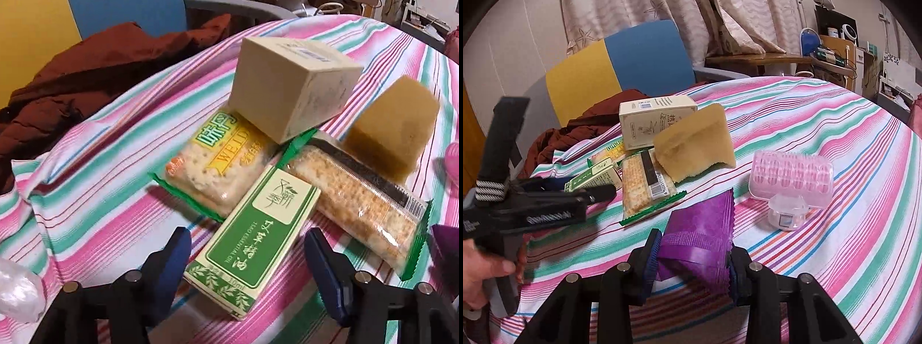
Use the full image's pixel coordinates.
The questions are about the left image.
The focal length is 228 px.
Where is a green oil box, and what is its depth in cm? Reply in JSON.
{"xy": [255, 242], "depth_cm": 9.2}
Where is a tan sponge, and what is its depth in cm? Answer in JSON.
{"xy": [392, 131], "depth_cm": 11.6}
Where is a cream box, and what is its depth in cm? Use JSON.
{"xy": [294, 87], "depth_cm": 11.1}
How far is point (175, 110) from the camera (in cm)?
18.5
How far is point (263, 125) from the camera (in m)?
0.139
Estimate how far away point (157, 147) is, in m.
0.161
